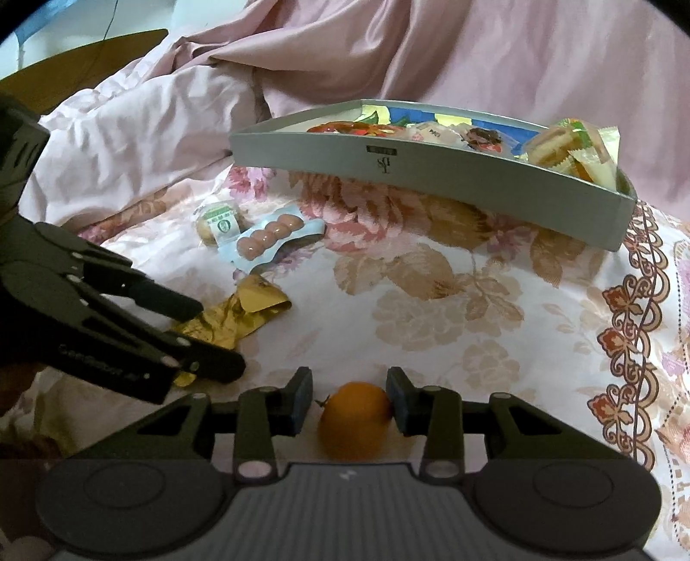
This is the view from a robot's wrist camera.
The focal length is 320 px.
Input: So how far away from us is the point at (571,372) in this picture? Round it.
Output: I'd say 6 inches.
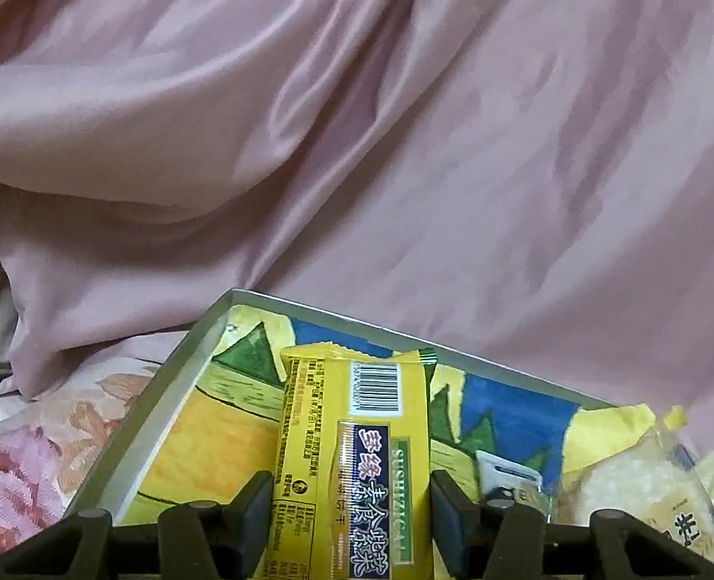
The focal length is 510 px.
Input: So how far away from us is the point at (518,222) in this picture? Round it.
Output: I'd say 17 inches.
